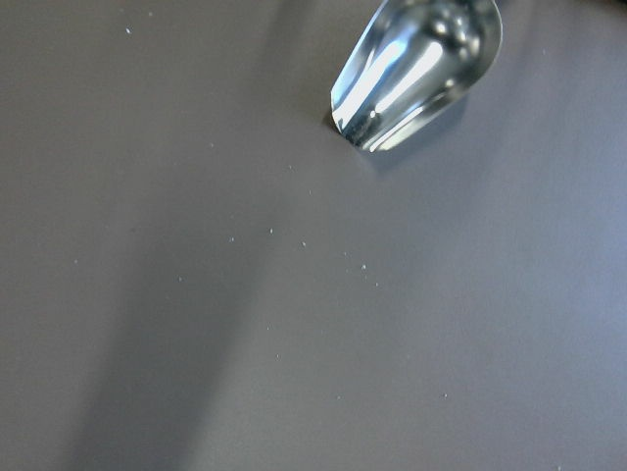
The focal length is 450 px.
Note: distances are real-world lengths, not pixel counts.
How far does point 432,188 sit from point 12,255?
34.1 cm

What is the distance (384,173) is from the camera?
37.5 cm

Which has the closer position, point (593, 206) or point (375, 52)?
point (375, 52)

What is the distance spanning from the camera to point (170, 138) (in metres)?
0.369

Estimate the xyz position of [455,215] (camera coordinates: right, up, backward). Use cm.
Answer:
(11.6, 1.5, -37.4)

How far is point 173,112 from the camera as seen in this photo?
0.371m

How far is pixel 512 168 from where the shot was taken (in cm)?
37.9

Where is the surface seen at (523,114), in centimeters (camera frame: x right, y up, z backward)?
(17.7, 10.1, -38.3)

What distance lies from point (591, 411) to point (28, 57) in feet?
1.778

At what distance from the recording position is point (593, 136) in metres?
0.384

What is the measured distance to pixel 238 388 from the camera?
355 mm

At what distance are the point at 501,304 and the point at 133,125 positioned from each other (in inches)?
13.12

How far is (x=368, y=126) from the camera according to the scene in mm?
359

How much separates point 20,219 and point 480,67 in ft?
1.253

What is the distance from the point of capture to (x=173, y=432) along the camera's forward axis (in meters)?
0.351

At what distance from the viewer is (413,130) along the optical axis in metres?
0.355

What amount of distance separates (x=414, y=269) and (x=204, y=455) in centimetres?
22.1

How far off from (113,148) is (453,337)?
31.4 centimetres

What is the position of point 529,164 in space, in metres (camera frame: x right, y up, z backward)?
(0.180, 0.058, -0.380)
